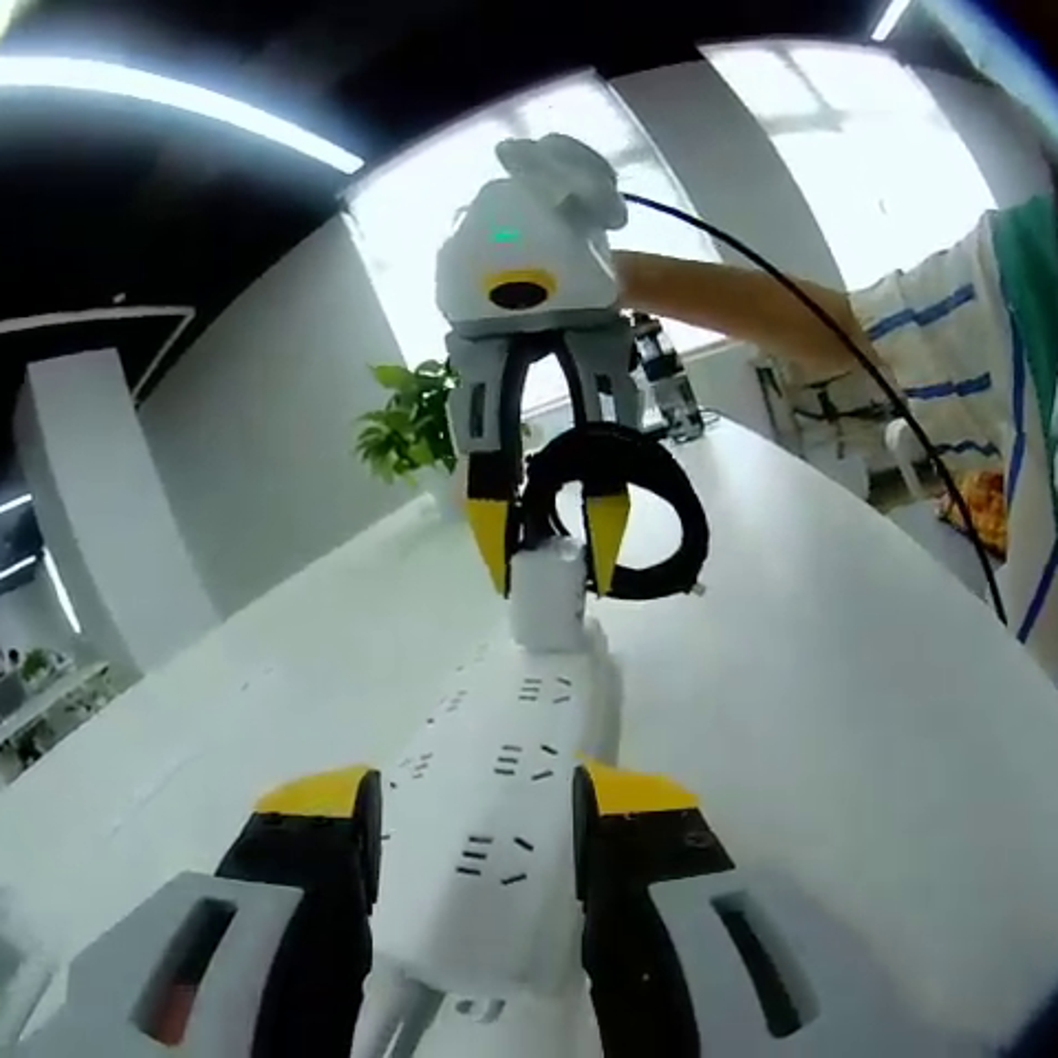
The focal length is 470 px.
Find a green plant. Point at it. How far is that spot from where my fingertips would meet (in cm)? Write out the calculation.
Where the fingertips would meet: at (457, 736), depth ≈ 12.4 cm
Green plant: at (422, 430), depth ≈ 89.8 cm
Forward = object depth − fingertip depth = 89.8 − 12.4 = 77.4 cm
Right of the fingertips ≈ -8.5 cm
Down from the fingertips ≈ -29.7 cm
Straight-line distance = √(forward² + right² + down²) = √(77.4² + (-8.5)² + (-29.7)²) = 83.3 cm
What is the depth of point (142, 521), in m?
2.213
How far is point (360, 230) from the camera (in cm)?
207.3
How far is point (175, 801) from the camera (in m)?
0.270
